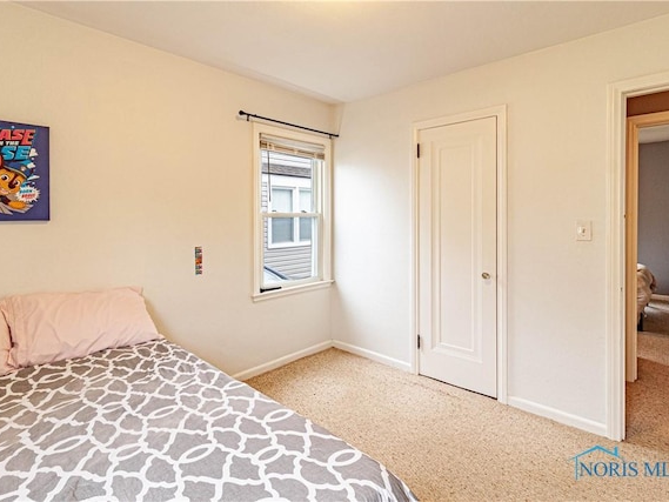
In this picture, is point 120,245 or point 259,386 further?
point 259,386

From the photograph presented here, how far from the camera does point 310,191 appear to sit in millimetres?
3705

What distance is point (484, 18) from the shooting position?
2089mm

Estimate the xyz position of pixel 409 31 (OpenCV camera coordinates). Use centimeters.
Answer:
(44, -129, 222)

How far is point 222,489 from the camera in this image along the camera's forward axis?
3.28 feet

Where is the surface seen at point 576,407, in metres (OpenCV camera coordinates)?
(1.55, 1.00, 2.45)

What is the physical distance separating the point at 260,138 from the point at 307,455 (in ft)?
8.45

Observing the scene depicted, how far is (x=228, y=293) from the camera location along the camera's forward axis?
2.94 metres

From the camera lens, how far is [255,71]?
111 inches

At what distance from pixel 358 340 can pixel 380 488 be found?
2616mm

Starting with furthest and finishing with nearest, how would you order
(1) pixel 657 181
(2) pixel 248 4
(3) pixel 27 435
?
(1) pixel 657 181 → (2) pixel 248 4 → (3) pixel 27 435

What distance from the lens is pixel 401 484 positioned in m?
1.15

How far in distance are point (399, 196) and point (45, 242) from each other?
2526 mm

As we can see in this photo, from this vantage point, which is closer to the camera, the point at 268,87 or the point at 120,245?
the point at 120,245

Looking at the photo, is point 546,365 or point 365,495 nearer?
point 365,495

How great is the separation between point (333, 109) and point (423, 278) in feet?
6.13

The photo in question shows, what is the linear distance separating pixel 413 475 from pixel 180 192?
227cm

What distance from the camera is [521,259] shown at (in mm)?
2640

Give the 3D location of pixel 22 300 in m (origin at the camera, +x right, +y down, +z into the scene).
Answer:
(-1.60, 0.25, 1.88)

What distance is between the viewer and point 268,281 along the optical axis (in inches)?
131

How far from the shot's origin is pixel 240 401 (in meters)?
1.46

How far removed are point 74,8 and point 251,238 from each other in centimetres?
176

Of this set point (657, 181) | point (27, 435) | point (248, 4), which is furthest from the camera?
point (657, 181)
